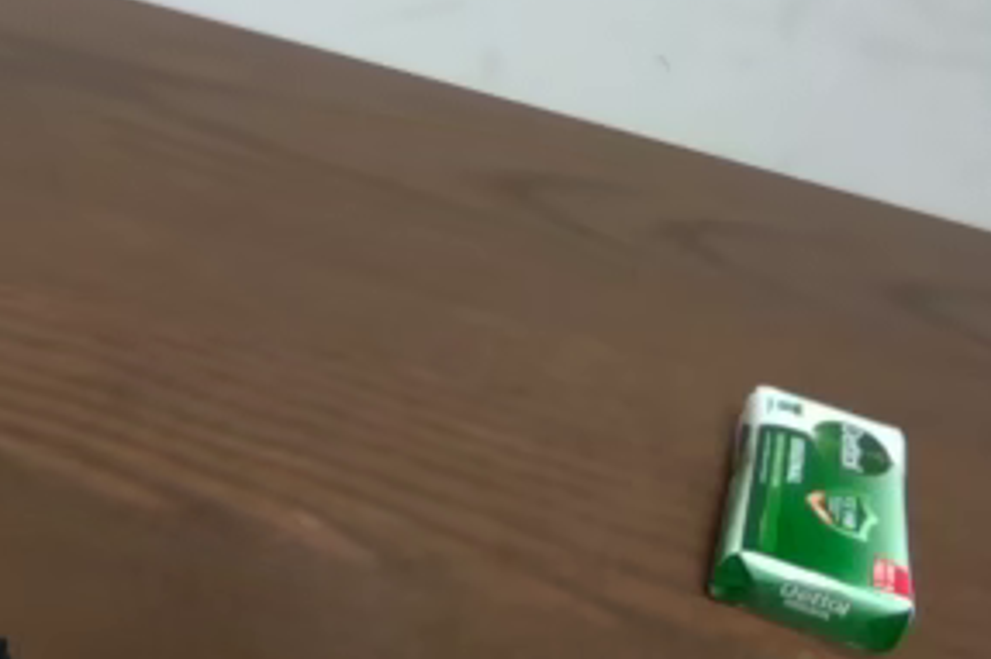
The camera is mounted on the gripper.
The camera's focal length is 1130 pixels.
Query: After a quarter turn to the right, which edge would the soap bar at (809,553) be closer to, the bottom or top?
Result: bottom
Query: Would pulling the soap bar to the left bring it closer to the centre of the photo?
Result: yes
